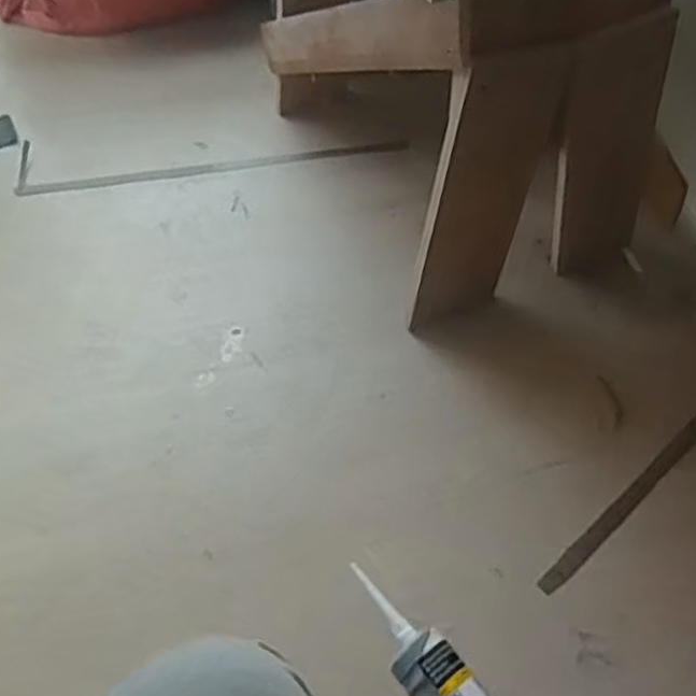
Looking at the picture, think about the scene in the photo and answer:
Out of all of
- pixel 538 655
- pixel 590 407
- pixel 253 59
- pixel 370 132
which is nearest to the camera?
pixel 538 655

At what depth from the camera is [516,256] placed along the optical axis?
113.9cm

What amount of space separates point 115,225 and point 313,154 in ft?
1.183

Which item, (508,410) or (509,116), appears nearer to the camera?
(509,116)

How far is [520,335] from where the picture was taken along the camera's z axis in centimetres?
106.3

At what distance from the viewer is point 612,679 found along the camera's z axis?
81.1cm

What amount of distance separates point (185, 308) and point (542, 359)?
0.522 m

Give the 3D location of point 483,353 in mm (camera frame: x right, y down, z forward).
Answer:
(190, 7, 1055)

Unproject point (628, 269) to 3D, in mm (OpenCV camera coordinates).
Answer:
(423, -118, 1113)

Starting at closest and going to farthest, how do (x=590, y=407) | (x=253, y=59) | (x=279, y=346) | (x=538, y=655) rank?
(x=538, y=655)
(x=590, y=407)
(x=279, y=346)
(x=253, y=59)

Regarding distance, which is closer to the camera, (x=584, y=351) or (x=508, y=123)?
(x=508, y=123)

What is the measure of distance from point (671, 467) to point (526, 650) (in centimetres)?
29.3

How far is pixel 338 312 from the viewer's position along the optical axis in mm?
1117

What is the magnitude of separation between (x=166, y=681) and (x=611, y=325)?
0.831 metres

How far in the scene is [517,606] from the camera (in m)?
0.861

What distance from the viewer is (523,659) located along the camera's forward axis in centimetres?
82.8

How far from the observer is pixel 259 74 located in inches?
57.90

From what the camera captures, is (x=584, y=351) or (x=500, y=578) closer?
(x=500, y=578)

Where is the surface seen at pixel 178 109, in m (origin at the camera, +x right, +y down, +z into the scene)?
(-0.321, -0.453, 1.417)

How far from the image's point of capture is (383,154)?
132.9cm

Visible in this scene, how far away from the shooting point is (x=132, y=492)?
0.960 meters

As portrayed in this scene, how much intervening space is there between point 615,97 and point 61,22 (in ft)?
4.149

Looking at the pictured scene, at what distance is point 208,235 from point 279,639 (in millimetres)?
624
